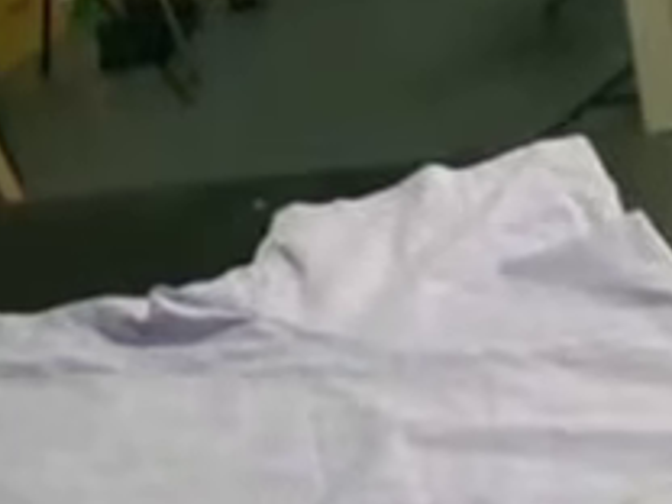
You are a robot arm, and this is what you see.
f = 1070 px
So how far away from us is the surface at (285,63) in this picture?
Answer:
3.52 m.
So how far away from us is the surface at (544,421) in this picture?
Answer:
0.33 m.
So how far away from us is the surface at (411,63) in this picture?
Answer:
3.22 m.
